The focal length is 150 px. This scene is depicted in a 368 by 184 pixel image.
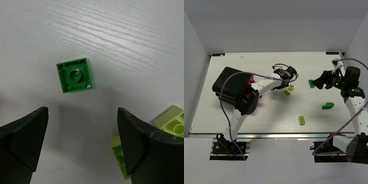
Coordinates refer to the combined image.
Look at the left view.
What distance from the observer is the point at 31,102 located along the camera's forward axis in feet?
0.619

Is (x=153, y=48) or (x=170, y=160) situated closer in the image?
(x=170, y=160)

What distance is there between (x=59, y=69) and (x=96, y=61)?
0.145 feet

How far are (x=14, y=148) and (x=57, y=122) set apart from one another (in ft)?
0.366

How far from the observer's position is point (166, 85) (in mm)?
175

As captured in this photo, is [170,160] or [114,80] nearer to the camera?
[170,160]

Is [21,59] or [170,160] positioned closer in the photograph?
[170,160]

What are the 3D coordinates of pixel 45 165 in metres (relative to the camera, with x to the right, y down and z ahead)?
(-0.066, 0.103, 0.207)

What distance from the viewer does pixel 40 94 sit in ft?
0.610

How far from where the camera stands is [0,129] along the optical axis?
0.285ft

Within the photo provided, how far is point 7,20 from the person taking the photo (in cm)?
16.9

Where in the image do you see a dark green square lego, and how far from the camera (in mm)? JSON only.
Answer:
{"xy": [75, 75], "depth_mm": 162}

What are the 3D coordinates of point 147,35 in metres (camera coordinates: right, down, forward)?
(0.060, -0.062, 0.165)

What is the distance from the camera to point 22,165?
0.093 meters

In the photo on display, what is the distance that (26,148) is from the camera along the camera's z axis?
0.098 m

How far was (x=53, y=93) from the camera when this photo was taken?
0.606 feet

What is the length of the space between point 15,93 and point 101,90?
10.8 centimetres

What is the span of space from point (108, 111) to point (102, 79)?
1.54 inches
